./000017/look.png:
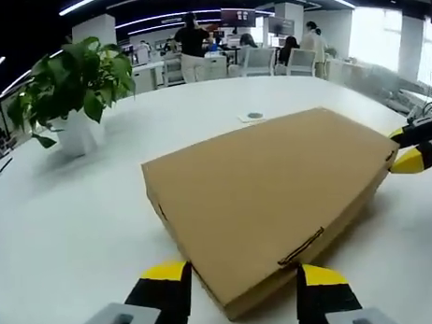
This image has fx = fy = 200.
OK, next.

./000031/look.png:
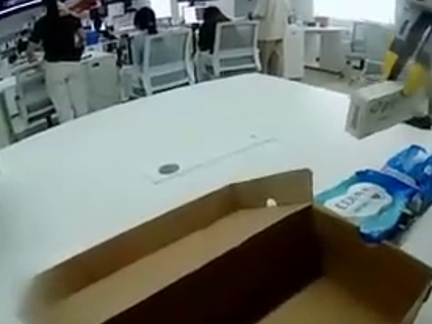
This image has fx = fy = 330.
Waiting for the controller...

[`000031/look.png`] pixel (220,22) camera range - 3019 millimetres.
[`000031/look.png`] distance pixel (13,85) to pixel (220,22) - 2031 millimetres.
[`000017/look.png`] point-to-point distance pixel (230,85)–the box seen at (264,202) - 808 millimetres.
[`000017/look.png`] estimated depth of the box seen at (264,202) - 129 millimetres.
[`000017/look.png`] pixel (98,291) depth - 162 millimetres.
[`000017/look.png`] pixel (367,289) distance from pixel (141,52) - 5773 millimetres.
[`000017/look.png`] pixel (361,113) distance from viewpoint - 531 millimetres.
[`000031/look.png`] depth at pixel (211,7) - 3272 millimetres.
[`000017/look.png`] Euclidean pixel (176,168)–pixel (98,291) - 178 millimetres.
